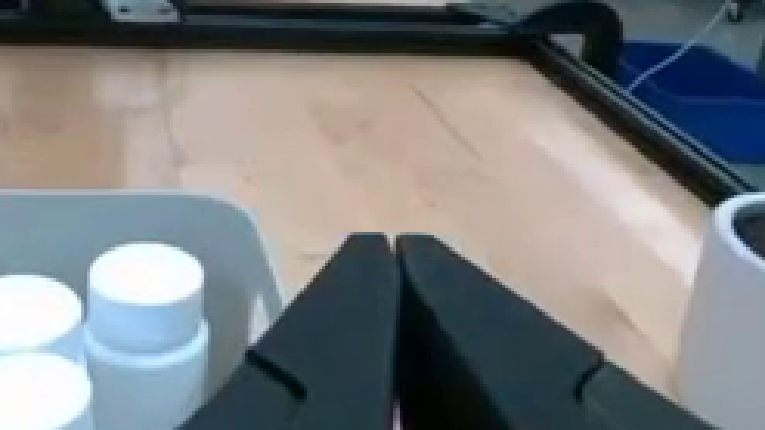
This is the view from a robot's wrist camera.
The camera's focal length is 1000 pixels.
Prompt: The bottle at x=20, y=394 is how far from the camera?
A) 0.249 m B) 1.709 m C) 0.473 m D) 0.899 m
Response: A

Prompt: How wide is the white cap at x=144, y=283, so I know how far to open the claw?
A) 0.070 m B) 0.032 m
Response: B

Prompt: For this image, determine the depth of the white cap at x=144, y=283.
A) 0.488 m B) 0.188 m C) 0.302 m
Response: C

